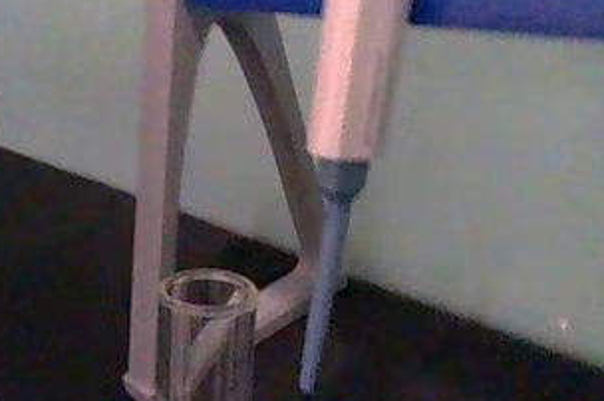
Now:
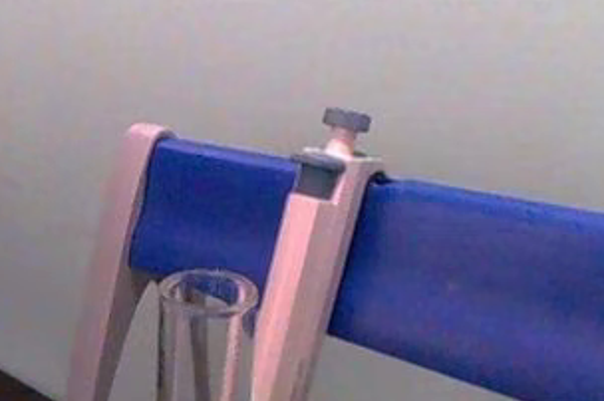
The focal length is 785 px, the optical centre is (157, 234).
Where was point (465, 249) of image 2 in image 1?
out of view
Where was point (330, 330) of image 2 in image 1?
[414, 14]
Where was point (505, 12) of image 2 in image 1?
out of view
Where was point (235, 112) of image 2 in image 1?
out of view
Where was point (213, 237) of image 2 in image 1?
out of view
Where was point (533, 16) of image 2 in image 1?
out of view
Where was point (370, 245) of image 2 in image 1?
out of view
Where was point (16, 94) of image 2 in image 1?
out of view
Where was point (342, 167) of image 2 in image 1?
out of view
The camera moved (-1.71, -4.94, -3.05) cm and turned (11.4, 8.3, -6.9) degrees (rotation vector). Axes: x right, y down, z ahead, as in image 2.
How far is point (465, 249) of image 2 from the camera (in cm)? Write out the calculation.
In image 1: out of view, so can't triangulate
Estimated depth ~ 28.3 cm
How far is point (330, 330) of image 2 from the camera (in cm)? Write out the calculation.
In image 1: (414, 14)
Lens distortion: small
Corrected for the turn = (414, 14) rotated by (-11.4, -8.3, 6.9) degrees = (301, 204)
Shift in y = 204 - 330 = -126 px
Pixels from centre = 204 - 234 = -30 px
Depth = (focal length * move down - pixels from centre * move ahead) / shift = (785 * (-4.94) - (-30) * (-3.05)) / (-126) = (-3877.9 - 91.5) / (-126) = -3969.4 / (-126) = 31.5 cm
